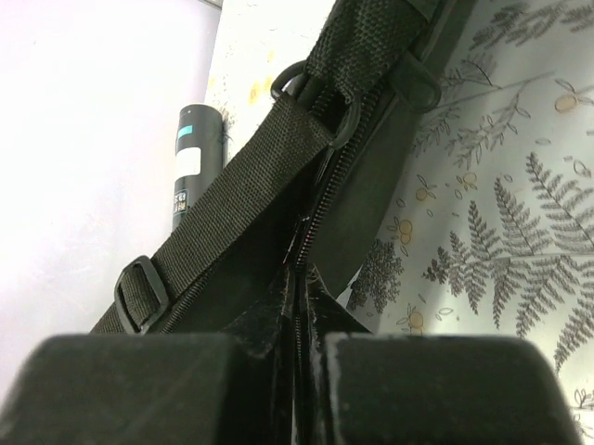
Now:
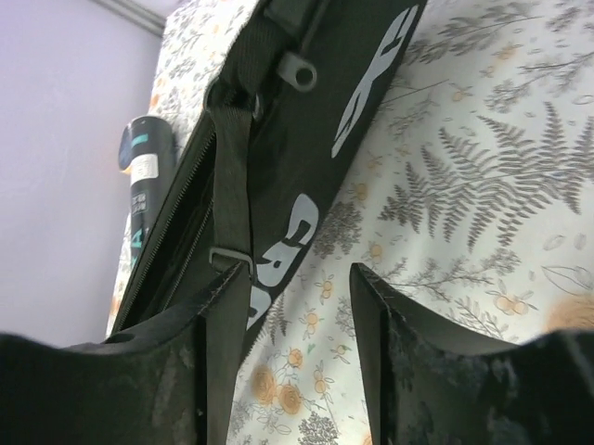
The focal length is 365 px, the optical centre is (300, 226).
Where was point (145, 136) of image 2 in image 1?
[190, 128]
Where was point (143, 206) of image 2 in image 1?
[183, 206]
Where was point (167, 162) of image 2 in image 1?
[212, 153]
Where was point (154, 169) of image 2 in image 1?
[197, 164]
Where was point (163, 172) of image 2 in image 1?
[208, 166]
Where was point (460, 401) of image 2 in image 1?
on the gripper
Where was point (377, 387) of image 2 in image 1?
on the gripper
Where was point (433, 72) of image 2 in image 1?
[528, 60]
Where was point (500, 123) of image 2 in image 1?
out of view
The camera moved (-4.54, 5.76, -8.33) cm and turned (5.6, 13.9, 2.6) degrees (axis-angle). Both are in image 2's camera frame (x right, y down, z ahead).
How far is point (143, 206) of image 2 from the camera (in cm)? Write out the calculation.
Match in image 1: (183, 206)
Lens distortion: small
Without the rotation = (183, 206) rotated by (-5.6, -13.9, -2.6) degrees = (75, 250)
Shift in x = 75 - 143 = -68 px
Pixels from centre = 75 - 300 = -225 px
Depth = (focal length × move right - pixels from centre × move ahead) / shift = (365 × (-4.54) - (-225) × (-8.33)) / (-68) = (-1657.1 - 1874.25) / (-68) = -3531.35 / (-68) = 51.9 cm
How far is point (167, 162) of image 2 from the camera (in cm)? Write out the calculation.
Match in image 1: (212, 153)
Lens distortion: small
Without the rotation = (212, 153) rotated by (-5.6, -13.9, -2.6) degrees = (110, 191)
Shift in x = 110 - 167 = -57 px
Pixels from centre = 110 - 300 = -190 px
Depth = (focal length × move right - pixels from centre × move ahead) / shift = (365 × (-4.54) - (-190) × (-8.33)) / (-57) = (-1657.1 - 1582.7) / (-57) = -3239.8 / (-57) = 56.8 cm
